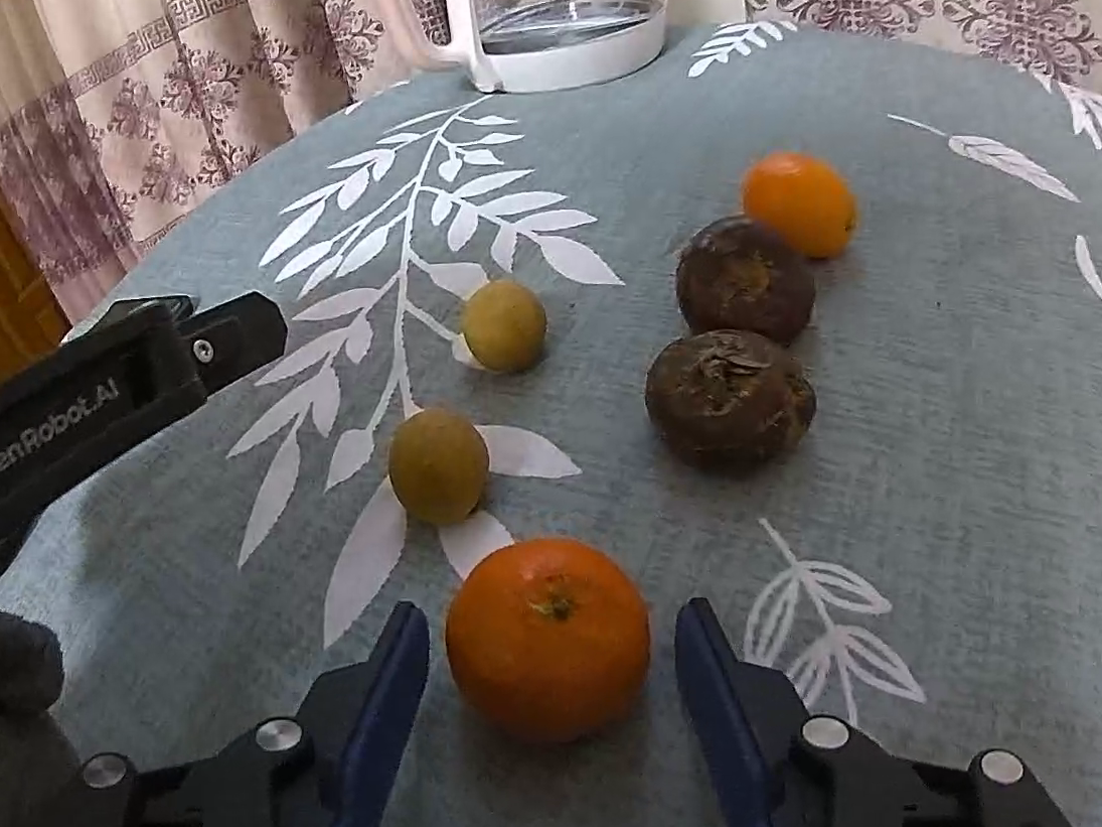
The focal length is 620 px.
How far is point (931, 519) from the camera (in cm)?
12.8
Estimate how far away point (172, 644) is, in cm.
14.4
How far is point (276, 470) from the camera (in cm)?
18.0
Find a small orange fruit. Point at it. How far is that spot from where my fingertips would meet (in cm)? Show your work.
Where the fingertips would meet: pixel (556, 627), depth ≈ 12.9 cm
Small orange fruit: pixel (548, 639), depth ≈ 10.1 cm
Ahead = object depth - fingertip depth = 10.1 - 12.9 = -2.8 cm
Right of the fingertips ≈ -0.2 cm
Down from the fingertips ≈ -0.6 cm
Distance = √(ahead² + right² + down²) = √((-2.8)² + (-0.2)² + (-0.6)²) = 2.9 cm
